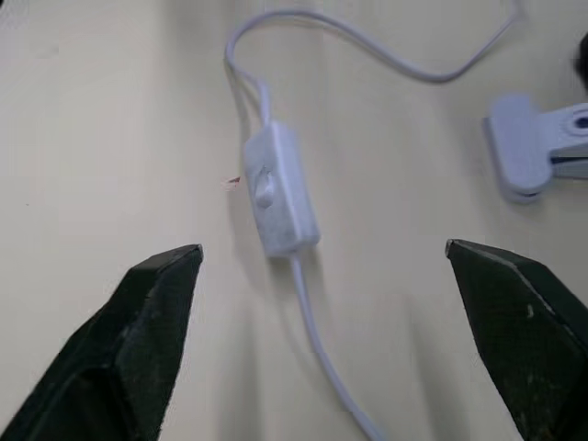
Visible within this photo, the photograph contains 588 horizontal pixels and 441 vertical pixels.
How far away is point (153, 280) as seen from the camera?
0.239 feet

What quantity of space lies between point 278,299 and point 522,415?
4.69 inches

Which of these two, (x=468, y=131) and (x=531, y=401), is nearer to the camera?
(x=531, y=401)

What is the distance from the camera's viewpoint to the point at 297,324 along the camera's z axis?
0.173 meters

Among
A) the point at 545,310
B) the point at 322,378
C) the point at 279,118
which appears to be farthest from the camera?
the point at 279,118

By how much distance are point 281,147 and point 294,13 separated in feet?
0.483

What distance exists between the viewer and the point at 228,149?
0.213 meters

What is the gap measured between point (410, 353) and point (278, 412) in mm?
66

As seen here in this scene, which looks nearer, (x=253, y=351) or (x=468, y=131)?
(x=253, y=351)

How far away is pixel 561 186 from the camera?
0.215 metres

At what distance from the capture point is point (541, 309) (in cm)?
6.5

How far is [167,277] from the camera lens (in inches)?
3.07

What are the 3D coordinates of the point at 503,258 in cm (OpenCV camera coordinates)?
(4.7, 0.8, 7.9)

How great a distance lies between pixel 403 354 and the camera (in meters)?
0.168

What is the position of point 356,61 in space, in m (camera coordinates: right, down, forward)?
(0.046, -0.111, 0.250)

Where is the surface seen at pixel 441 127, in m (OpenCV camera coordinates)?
(0.097, -0.060, 0.230)

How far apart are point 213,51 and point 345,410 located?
0.754ft

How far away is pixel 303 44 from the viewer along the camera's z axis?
0.252 metres

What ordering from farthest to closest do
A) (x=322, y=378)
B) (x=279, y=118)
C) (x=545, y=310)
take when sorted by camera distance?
(x=279, y=118), (x=322, y=378), (x=545, y=310)

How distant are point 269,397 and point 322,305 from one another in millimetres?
48

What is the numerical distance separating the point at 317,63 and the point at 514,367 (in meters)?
0.223

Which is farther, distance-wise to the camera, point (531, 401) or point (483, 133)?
point (483, 133)

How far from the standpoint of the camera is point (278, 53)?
247mm
